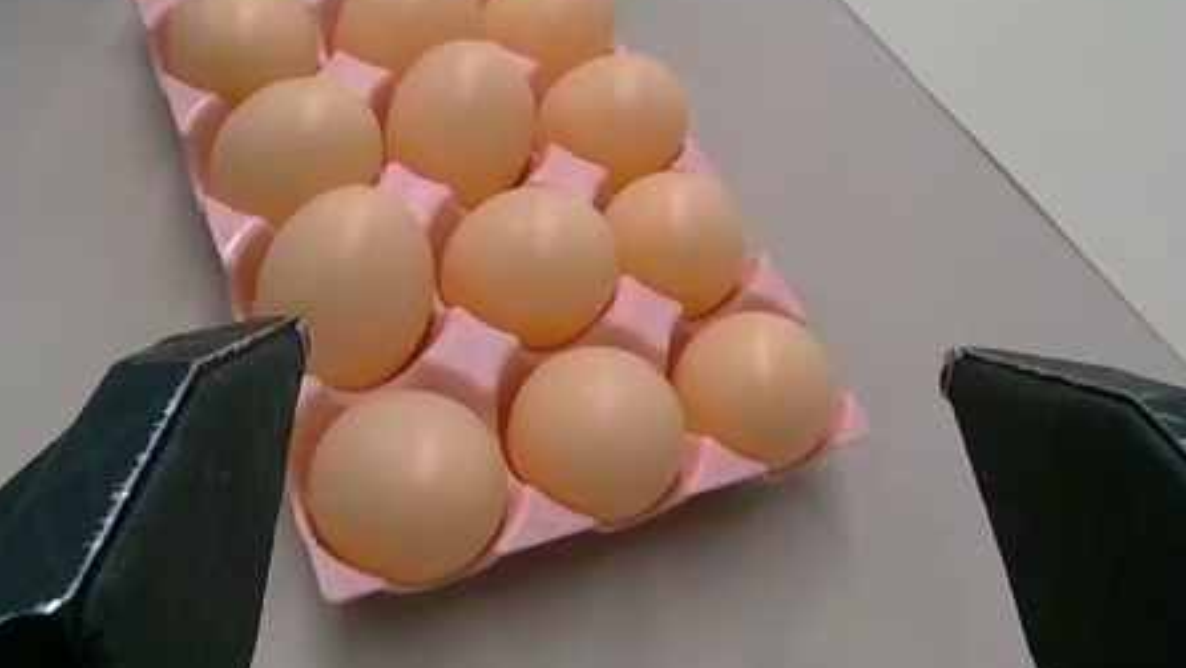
Could you tell me the width of the egg at <402, 488> in cm? Answer in JSON.
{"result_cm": 4.0}
